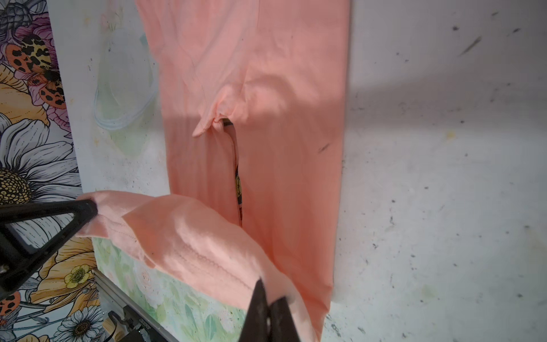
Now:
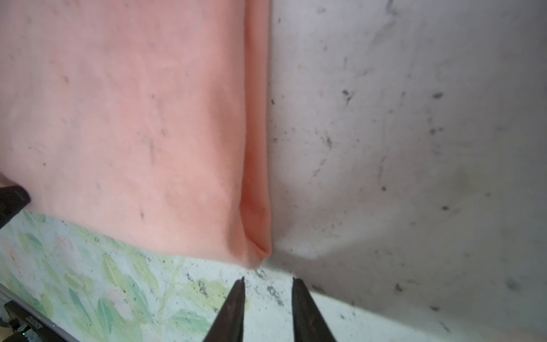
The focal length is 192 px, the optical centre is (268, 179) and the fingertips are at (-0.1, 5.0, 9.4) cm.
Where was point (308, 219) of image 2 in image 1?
[356, 292]
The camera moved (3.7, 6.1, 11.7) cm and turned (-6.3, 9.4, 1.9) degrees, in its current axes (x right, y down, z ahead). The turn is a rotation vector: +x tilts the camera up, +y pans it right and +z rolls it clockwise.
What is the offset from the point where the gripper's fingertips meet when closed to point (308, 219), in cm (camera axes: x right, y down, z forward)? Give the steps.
Same point in image 1: (356, 292)
Lens distortion: small, but non-square pixels can throw off triangulation
Depth by eye ≈ 9.0 cm
Right of the camera ≈ 1.9 cm
Down from the camera ≈ 1.7 cm
Offset = (right, down, depth) − fingertips = (1.9, 1.7, 9.0) − (-0.1, 5.0, 9.4) = (2.0, -3.3, -0.4) cm
Would closing now pinch that exact spot? no
